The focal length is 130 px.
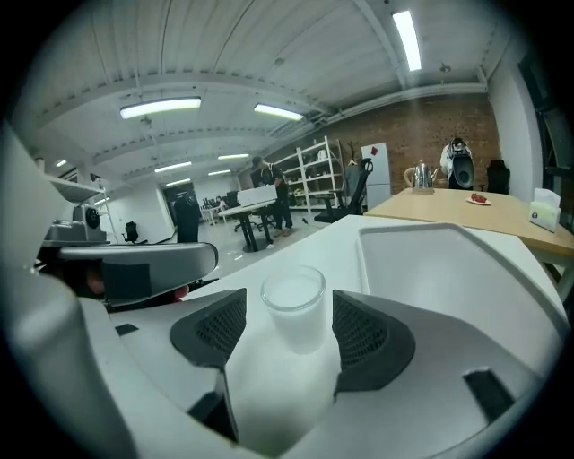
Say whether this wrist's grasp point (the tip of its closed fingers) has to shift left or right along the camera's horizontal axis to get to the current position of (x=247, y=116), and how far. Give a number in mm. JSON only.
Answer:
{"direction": "left", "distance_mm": 953}

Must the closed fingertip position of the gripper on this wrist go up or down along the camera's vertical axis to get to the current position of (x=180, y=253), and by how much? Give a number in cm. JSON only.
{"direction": "up", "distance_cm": 3.2}

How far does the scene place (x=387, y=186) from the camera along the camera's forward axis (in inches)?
90.13

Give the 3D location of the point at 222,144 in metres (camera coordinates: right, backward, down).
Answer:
(-2.186, -3.923, -2.779)

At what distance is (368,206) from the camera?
2.755 m

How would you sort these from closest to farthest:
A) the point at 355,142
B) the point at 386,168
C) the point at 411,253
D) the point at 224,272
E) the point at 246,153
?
the point at 411,253 → the point at 224,272 → the point at 386,168 → the point at 355,142 → the point at 246,153

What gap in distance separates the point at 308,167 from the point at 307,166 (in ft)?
0.798

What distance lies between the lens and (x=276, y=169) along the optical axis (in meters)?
2.249

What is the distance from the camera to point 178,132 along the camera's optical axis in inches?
90.21

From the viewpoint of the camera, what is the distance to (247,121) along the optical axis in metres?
2.933

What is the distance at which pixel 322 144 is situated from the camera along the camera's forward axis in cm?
301.2

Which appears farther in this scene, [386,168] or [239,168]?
[239,168]

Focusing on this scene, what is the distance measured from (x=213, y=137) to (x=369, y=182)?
4.004 m

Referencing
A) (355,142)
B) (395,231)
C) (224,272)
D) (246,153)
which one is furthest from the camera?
(246,153)

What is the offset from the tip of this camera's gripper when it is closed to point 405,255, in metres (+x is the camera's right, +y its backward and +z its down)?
(0.226, -0.094, 0.000)

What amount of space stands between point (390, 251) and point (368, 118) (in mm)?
3823

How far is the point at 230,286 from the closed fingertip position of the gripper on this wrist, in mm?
195

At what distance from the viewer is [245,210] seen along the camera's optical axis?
184.6 cm

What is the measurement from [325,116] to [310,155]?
3.999 feet

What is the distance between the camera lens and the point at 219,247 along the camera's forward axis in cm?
272.6

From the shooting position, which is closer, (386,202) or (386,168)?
(386,202)

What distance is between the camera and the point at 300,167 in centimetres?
380.6

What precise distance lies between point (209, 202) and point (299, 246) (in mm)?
6343

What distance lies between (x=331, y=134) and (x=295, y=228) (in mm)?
2849

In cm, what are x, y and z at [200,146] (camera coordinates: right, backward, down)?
(-275.6, -348.7, -254.4)

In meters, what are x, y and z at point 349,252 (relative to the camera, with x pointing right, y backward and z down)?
(0.139, -0.285, 0.058)

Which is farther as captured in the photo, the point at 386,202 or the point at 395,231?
the point at 386,202
